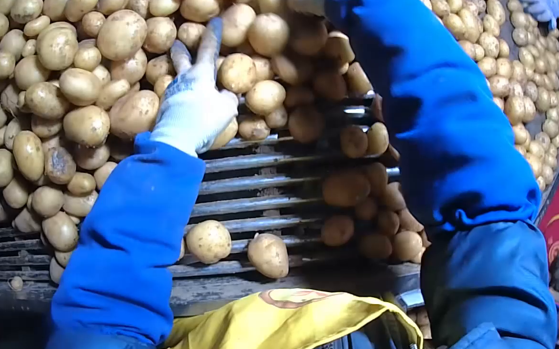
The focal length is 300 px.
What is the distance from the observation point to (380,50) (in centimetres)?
23.3

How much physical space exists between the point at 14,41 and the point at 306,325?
1.589ft

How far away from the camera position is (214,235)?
38.2cm

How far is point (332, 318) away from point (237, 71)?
10.80 inches

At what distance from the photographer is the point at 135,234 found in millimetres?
234

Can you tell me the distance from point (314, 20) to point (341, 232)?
28.4 cm

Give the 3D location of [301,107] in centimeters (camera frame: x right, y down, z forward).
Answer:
(3.1, -9.2, 39.8)

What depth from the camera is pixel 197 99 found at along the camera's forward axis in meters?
0.288

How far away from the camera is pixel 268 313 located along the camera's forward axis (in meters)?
0.199

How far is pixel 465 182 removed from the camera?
0.185 metres

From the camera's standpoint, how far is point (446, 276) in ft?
0.581

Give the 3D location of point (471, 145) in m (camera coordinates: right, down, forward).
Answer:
(0.143, -0.027, 0.185)

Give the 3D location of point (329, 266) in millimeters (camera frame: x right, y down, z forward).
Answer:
(81, 141, 443)

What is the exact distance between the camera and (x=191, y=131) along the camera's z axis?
284 mm

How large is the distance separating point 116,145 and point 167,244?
0.206 meters

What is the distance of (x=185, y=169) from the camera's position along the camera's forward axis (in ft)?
0.888
